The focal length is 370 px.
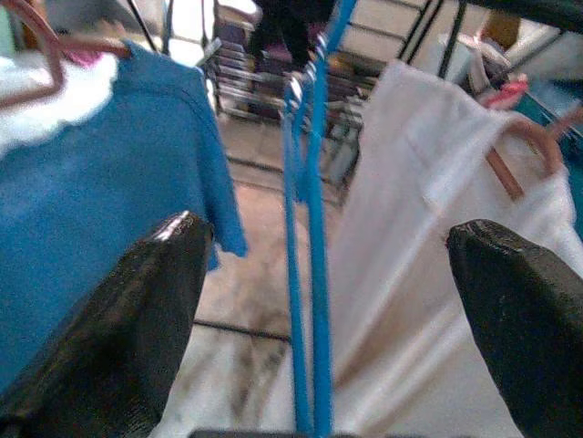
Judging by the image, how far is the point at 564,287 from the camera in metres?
0.066

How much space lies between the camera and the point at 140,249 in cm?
7.5

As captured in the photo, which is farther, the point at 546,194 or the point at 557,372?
the point at 546,194

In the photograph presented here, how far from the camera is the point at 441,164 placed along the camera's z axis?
1.045 ft

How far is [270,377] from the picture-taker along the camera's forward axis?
851 millimetres

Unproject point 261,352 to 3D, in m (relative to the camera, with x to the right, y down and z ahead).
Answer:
(-0.069, 0.327, 0.880)

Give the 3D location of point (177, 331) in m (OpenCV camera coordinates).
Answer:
(-0.024, 0.025, 0.079)

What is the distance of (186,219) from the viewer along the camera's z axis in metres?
0.091

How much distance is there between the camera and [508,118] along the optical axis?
27.9 cm

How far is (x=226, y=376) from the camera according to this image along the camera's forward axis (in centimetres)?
83.1

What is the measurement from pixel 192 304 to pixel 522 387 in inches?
2.87

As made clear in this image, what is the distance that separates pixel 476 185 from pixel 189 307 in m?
0.271

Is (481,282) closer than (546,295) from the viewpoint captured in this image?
No

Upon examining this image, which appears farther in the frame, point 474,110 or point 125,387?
point 474,110

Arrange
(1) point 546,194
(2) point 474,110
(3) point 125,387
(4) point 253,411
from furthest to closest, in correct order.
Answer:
(4) point 253,411, (2) point 474,110, (1) point 546,194, (3) point 125,387

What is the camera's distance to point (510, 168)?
0.277m

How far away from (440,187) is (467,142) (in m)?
0.041

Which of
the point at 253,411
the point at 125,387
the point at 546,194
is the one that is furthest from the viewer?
the point at 253,411

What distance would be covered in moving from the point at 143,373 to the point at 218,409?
82.4 cm

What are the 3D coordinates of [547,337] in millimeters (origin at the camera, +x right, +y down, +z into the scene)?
(45, 21, 64)

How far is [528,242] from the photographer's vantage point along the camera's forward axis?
0.083 m

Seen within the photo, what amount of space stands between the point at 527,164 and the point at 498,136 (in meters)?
0.033
